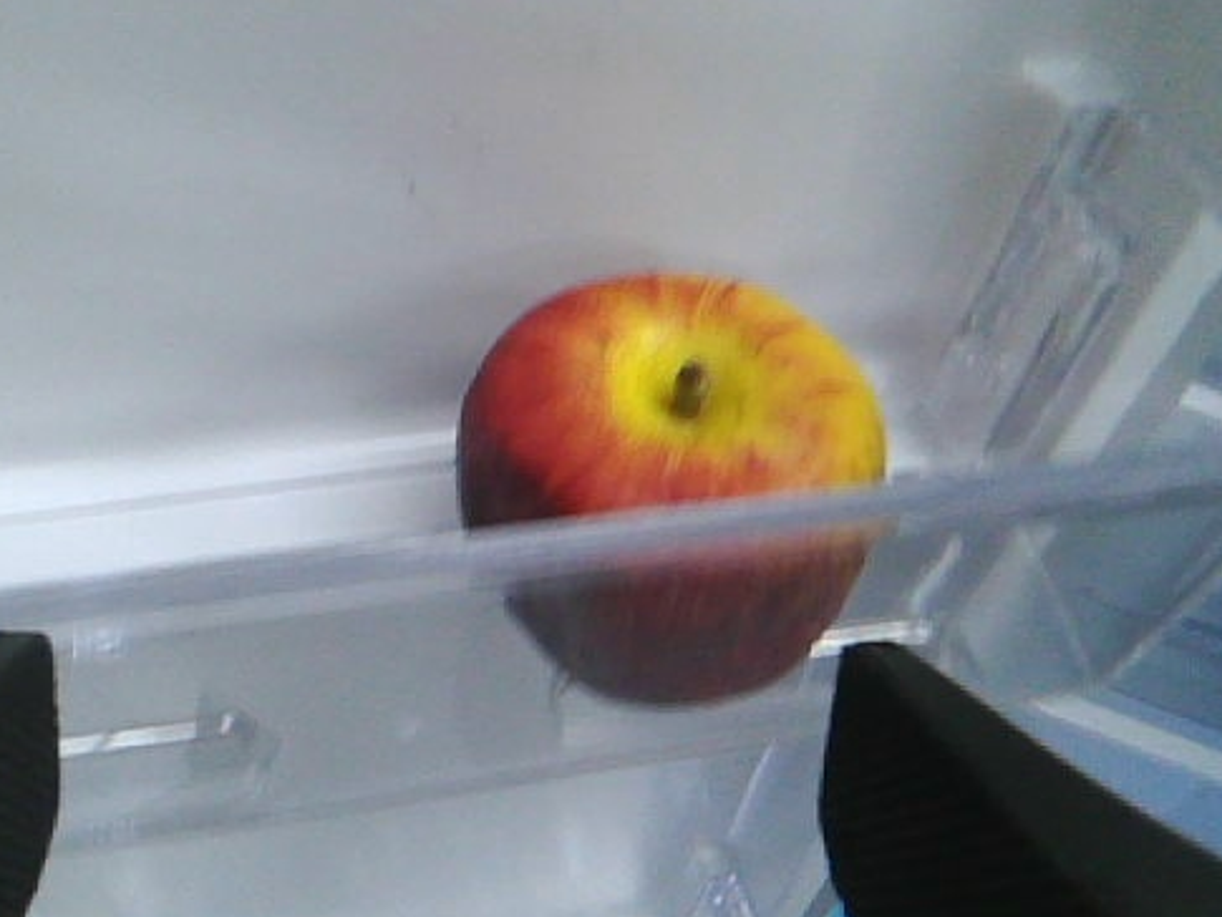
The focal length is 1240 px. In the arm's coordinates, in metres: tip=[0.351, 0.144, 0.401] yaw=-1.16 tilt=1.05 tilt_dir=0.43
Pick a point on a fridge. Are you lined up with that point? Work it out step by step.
Fridge: at (112, 202)
Going straight down, the gripper lands at: (452, 865)
Offset right in the image ≈ -0.061 m
Offset up in the image ≈ 0.117 m
Image right, in the arm's axes = (cos(yaw), sin(yaw)) = (cos(-1.16), sin(-1.16)) = (0.399, -0.917)
Image up, in the arm's axes = (-sin(yaw), cos(yaw)) = (0.917, 0.399)
Move = offset right * image right + offset up * image up = -0.061 * (0.399, -0.917) + 0.117 * (0.917, 0.399) = (0.083, 0.103) m
New position = tip + move = (0.351, 0.144) + (0.083, 0.103) = (0.434, 0.247) m
Length of the move = sqrt(0.083^2 + 0.103^2) = 0.132 m
Lined up (within 0.02 m)? 0.132 >= 0.02, so no
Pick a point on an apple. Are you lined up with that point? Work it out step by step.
Apple: at (638, 391)
Going straight down, the gripper lands at: (452, 865)
Offset right in the image ≈ 0.030 m
Offset up in the image ≈ 0.076 m
Image right, in the arm's axes = (cos(yaw), sin(yaw)) = (cos(-1.16), sin(-1.16)) = (0.399, -0.917)
Image up, in the arm's axes = (-sin(yaw), cos(yaw)) = (0.917, 0.399)
Move = offset right * image right + offset up * image up = 0.030 * (0.399, -0.917) + 0.076 * (0.917, 0.399) = (0.082, 0.003) m
New position = tip + move = (0.351, 0.144) + (0.082, 0.003) = (0.433, 0.147) m
Length of the move = sqrt(0.082^2 + 0.003^2) = 0.082 m
Lined up (within 0.02 m)? 0.082 >= 0.02, so no
